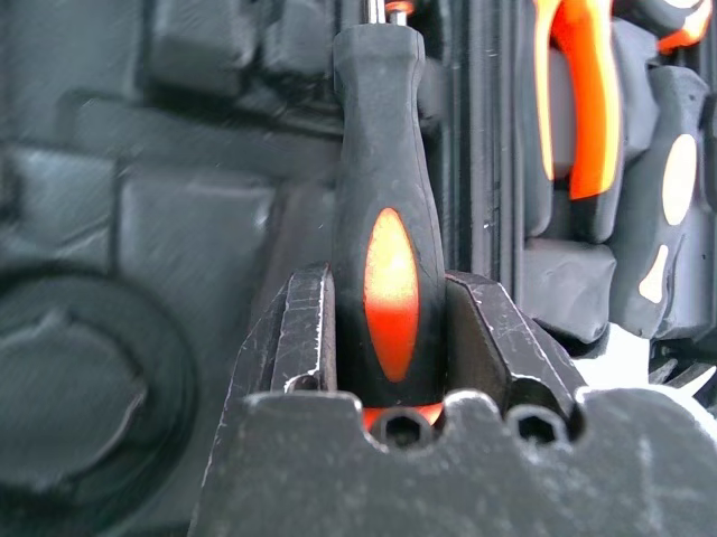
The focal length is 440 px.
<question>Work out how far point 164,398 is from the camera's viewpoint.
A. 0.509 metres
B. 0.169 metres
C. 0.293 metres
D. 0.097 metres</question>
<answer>D.</answer>
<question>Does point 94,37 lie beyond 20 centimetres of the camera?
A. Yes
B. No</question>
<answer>B.</answer>
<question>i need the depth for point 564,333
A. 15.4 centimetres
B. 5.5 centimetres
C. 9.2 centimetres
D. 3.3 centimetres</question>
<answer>A.</answer>
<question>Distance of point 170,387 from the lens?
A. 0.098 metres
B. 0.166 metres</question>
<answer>A.</answer>
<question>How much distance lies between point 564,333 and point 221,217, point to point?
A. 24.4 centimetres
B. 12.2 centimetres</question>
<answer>B.</answer>
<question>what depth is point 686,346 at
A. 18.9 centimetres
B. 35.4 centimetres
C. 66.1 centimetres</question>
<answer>A.</answer>
